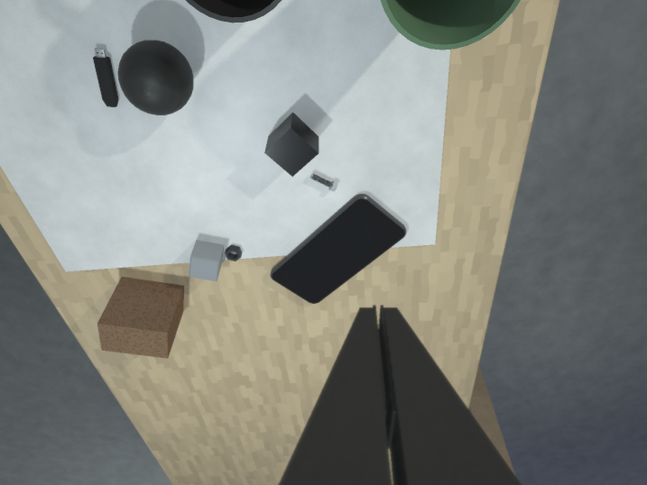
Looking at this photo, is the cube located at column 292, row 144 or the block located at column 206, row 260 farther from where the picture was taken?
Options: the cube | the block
the block
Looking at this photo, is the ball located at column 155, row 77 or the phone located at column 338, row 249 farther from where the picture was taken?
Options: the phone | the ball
the phone
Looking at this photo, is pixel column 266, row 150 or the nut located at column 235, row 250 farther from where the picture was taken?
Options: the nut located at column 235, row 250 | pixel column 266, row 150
the nut located at column 235, row 250
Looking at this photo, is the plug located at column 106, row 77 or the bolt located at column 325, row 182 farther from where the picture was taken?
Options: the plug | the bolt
the bolt
